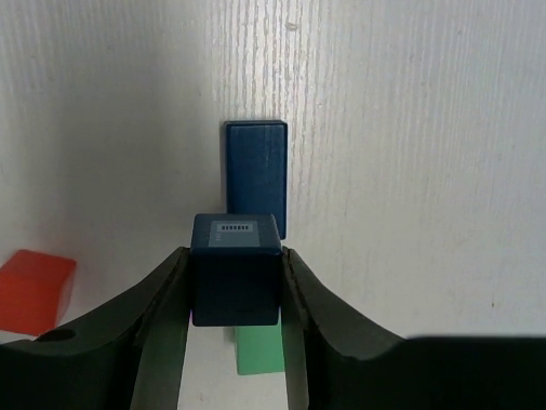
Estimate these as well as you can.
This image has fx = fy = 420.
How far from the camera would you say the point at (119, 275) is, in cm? The camera is 22.5 centimeters from the point at (119, 275).
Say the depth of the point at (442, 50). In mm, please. Its depth is about 218 millimeters.
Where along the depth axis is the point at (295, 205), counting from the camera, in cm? It's roughly 23.0 centimeters from the lens.
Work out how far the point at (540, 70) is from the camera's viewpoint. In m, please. Looks like 0.230 meters.
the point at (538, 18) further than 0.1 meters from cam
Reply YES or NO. YES
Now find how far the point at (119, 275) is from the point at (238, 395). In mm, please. 107 millimeters or so.
